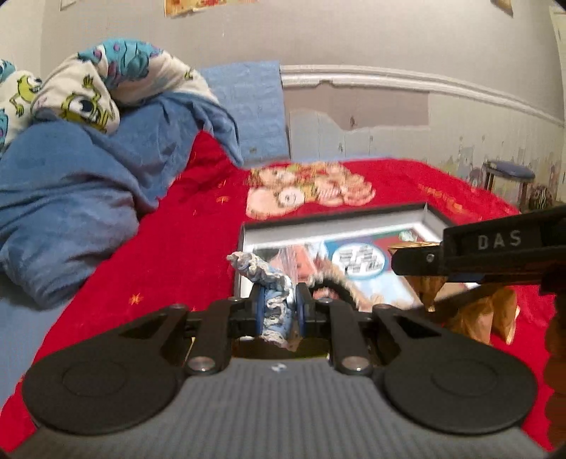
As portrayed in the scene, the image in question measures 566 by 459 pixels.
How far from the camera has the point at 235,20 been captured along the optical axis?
79.0 centimetres

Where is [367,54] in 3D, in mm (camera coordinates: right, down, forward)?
(375, -723, 907)

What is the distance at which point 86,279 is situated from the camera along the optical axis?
0.34m

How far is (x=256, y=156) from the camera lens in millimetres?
1026

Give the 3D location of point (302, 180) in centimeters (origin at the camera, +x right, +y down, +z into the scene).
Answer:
(5.8, -10.8, 64.7)

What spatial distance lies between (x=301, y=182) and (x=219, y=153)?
0.803ft

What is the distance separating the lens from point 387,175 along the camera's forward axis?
2.129 feet

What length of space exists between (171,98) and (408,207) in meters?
0.67

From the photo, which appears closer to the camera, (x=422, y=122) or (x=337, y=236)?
(x=337, y=236)

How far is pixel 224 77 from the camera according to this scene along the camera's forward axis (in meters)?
0.88

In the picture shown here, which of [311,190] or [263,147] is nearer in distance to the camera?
[311,190]

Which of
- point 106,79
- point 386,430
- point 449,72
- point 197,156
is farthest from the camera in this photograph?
point 449,72

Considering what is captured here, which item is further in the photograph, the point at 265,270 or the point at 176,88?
the point at 176,88

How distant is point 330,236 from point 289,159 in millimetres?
711

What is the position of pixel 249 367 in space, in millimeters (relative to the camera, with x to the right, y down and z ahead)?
(-7, 36, 59)

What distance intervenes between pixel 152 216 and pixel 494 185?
184.9 centimetres

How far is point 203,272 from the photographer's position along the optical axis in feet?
1.14

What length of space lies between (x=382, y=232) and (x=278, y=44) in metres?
0.87

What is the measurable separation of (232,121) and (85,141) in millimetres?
494

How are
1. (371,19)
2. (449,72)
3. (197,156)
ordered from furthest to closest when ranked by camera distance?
1. (449,72)
2. (371,19)
3. (197,156)

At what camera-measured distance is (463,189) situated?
0.56m

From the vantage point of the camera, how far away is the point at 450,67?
0.95 meters

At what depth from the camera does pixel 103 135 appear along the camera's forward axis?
0.46 m
